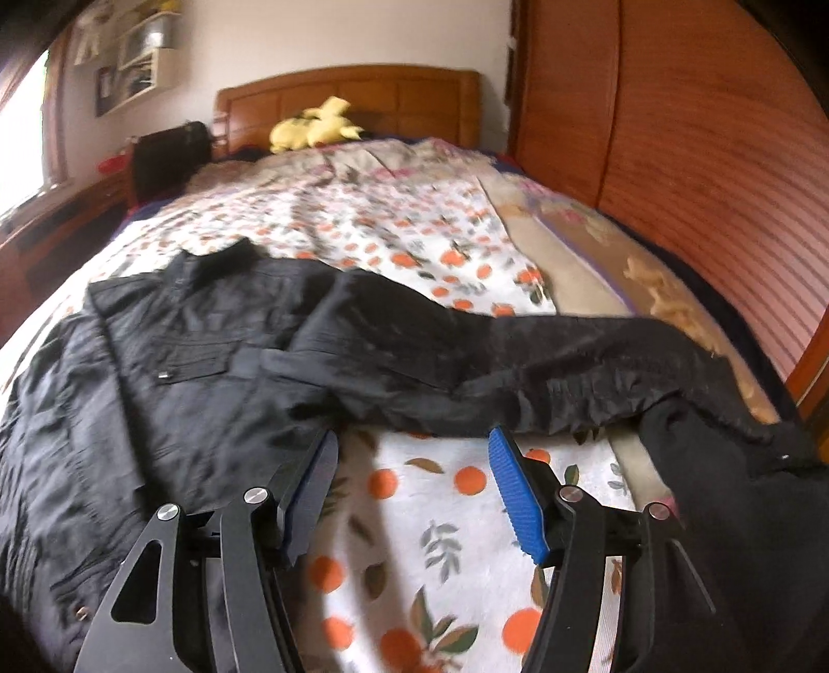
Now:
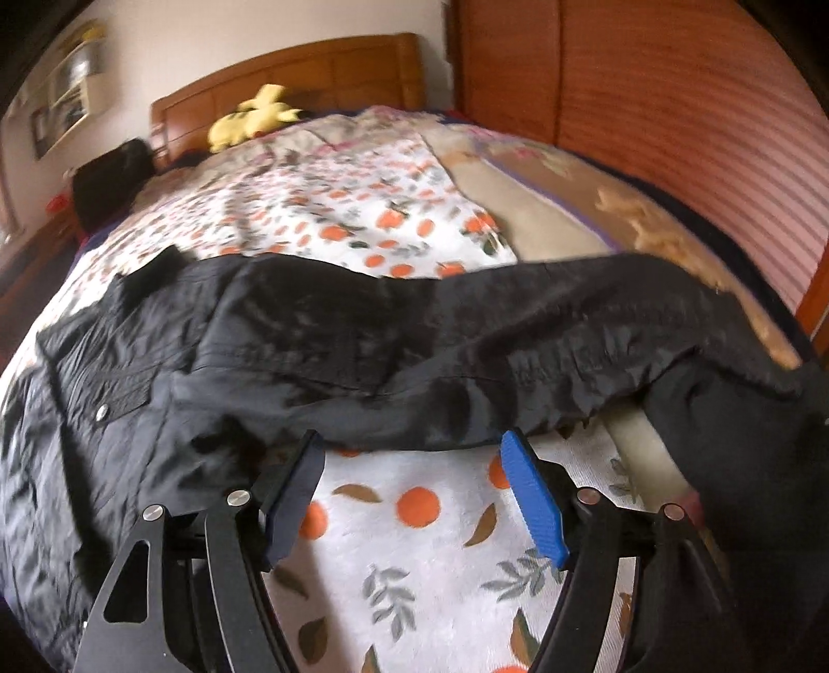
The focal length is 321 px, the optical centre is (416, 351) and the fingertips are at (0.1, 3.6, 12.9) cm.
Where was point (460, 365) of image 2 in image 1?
[514, 381]
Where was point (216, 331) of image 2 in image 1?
[322, 323]
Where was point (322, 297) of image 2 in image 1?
[409, 315]
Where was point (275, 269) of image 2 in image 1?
[374, 285]
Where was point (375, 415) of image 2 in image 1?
[456, 405]
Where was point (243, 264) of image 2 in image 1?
[334, 273]
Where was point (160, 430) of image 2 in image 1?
[249, 395]
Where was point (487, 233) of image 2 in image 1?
[535, 285]
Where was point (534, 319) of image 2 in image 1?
[566, 358]
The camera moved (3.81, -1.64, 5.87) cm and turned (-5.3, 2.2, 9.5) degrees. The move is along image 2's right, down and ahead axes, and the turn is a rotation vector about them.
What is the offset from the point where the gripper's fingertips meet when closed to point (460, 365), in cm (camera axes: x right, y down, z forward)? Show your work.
Same point in image 1: (514, 381)
Lens distortion: too large to triangulate
Depth: about 15.7 cm
Right of the camera = (x - centre x) * depth / focal length = (460 - 416) * 15.7 / 321 = 2.2 cm
Down from the camera = (y - centre y) * depth / focal length = (365 - 351) * 15.7 / 321 = 0.7 cm
Offset = (right, down, depth) - fingertips = (2.2, 0.7, 15.7) - (0.1, 3.6, 12.9) = (2.1, -2.9, 2.8) cm
Would closing now pinch that exact spot? no
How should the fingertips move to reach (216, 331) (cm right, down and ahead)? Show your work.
Same point in image 1: (322, 323)
Lens distortion: too large to triangulate
Depth: about 16.8 cm
Right of the camera: about -12.2 cm
Down from the camera: about -1.2 cm
Offset = (right, down, depth) - fingertips = (-12.2, -1.2, 16.8) - (0.1, 3.6, 12.9) = (-12.3, -4.8, 3.9) cm
Would closing now pinch that exact spot? no
